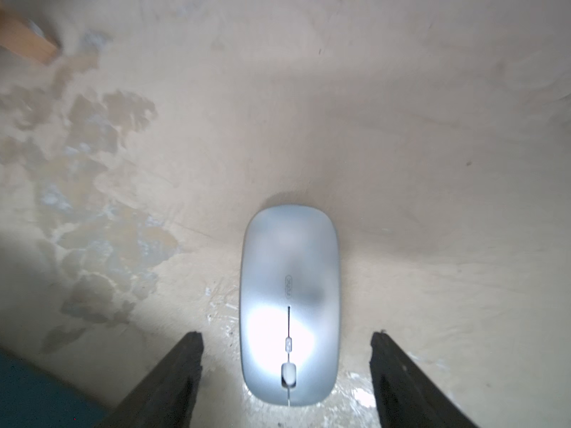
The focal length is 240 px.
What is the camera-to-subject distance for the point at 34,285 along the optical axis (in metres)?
0.17

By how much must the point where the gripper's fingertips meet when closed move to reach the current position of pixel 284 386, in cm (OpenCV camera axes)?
(-0.1, 4.2, 4.3)

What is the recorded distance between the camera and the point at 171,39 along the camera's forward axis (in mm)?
159

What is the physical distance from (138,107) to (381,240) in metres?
0.18

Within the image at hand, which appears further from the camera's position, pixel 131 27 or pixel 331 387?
pixel 131 27

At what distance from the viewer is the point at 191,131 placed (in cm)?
15.9

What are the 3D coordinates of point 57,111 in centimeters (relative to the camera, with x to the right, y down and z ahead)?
(-15.6, -6.5, 16.4)

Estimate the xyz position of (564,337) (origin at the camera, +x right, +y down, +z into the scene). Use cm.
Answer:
(17.0, 7.1, 14.6)

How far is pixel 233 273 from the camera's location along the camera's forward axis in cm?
15.8

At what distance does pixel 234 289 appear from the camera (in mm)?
158

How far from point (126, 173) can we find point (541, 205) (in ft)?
0.87

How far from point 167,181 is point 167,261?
5.0 cm

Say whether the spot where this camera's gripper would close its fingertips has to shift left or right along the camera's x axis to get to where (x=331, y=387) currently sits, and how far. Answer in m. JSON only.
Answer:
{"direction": "right", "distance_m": 0.025}

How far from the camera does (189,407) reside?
0.09 metres

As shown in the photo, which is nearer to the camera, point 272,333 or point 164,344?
point 272,333

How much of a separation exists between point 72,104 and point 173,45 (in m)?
0.08

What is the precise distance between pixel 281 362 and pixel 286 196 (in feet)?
0.30

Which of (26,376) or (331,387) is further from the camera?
(26,376)

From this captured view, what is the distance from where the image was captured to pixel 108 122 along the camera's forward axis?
0.16 m

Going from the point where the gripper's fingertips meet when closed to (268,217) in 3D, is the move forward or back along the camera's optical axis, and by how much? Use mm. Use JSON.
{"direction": "forward", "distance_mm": 51}

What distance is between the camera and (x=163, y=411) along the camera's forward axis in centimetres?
6.9

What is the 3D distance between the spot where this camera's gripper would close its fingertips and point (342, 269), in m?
0.07

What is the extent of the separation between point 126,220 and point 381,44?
0.20 metres

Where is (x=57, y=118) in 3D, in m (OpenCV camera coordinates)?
(-0.156, -0.061, 0.165)

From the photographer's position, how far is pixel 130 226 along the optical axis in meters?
0.16
